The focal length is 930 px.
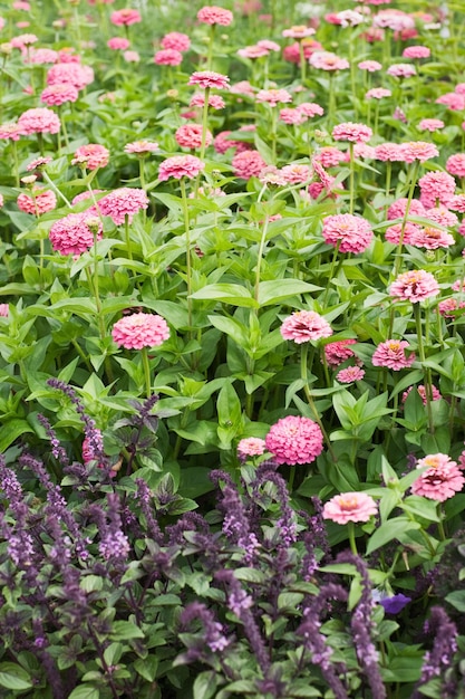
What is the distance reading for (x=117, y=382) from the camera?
2.33 m

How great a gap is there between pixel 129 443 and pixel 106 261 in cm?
63

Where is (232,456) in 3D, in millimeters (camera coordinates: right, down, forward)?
(0, 240, 2100)

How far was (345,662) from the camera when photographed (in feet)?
5.14

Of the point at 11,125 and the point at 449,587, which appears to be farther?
the point at 11,125

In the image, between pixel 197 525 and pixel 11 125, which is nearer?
pixel 197 525

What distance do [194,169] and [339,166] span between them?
107 centimetres

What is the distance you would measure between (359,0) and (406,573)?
2.44 metres

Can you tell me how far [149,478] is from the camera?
2055mm

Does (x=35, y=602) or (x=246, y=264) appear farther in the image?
(x=246, y=264)

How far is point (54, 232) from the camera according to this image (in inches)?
85.0

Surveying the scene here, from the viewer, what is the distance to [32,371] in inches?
87.9

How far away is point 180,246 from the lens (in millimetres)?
2299

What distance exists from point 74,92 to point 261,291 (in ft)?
4.09

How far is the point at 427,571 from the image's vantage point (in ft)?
5.94

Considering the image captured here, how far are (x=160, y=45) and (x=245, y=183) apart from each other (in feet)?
5.88

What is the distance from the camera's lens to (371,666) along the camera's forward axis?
150cm

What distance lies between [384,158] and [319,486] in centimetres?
101

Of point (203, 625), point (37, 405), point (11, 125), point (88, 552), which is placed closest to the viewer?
point (203, 625)

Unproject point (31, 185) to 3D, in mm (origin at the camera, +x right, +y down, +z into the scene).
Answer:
(-520, -423, 2412)

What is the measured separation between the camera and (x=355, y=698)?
168 cm

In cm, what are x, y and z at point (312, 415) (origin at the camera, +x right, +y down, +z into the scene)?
(18, 15, 210)

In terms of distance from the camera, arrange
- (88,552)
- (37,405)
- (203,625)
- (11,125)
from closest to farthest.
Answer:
(203,625) → (88,552) → (37,405) → (11,125)
